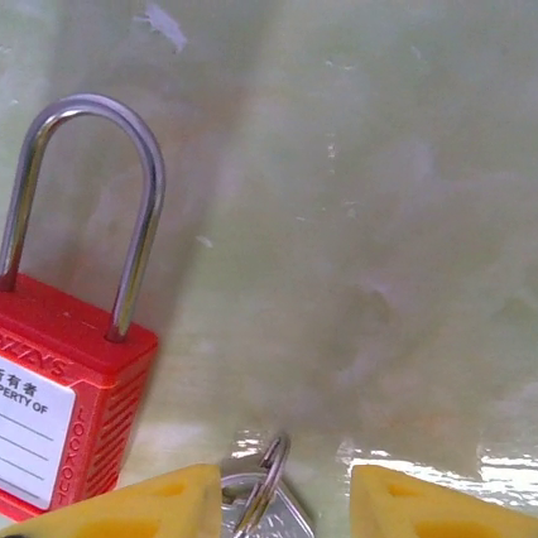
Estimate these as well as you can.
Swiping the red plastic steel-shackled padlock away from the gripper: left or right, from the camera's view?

left

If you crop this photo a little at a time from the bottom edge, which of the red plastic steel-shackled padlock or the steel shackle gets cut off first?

the red plastic steel-shackled padlock

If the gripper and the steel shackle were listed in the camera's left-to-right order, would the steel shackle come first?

yes

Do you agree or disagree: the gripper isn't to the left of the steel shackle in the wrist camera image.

agree

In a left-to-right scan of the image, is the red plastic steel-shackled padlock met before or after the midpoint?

before

